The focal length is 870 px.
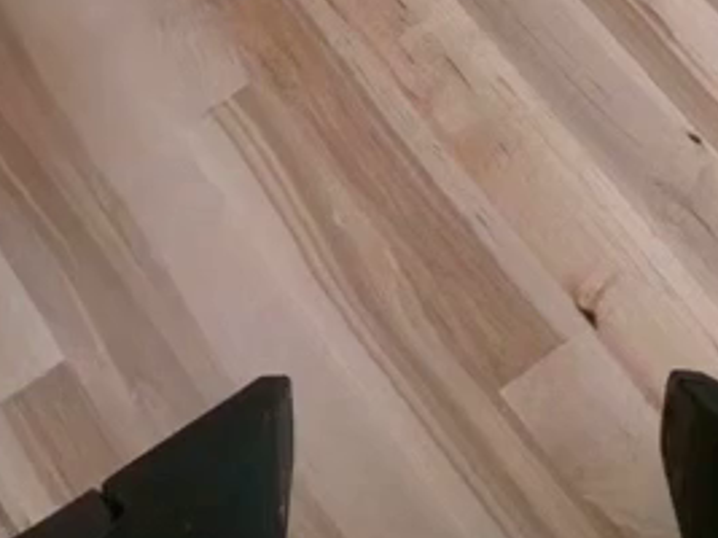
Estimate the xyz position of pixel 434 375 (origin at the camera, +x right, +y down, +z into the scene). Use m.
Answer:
(0.030, 0.042, 0.344)

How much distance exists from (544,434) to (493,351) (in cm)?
3.8

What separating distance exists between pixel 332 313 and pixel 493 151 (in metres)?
0.096

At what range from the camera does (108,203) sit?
374mm

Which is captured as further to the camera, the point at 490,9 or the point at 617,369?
the point at 490,9

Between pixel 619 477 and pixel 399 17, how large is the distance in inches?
8.46

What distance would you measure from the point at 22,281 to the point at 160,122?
0.287ft

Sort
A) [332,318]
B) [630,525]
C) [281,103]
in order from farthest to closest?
[281,103]
[332,318]
[630,525]

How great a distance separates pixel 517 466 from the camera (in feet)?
1.088

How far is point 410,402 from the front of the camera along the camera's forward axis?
0.342m

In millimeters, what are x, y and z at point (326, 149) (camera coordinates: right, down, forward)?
(-13, -51, 372)

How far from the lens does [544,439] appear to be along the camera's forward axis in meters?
0.333

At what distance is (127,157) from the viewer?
0.379m

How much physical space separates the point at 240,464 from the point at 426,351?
267 millimetres

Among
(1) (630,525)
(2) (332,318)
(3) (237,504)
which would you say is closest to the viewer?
(3) (237,504)

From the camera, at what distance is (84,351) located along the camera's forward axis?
35.9cm

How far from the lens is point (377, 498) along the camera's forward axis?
1.094 ft

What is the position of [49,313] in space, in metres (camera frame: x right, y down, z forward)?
(-0.126, 0.018, 0.364)

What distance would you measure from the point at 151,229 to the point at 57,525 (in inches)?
12.14

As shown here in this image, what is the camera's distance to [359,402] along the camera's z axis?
344 millimetres

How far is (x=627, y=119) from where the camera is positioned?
364 mm

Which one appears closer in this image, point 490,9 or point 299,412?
point 299,412

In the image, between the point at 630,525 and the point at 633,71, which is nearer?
the point at 630,525
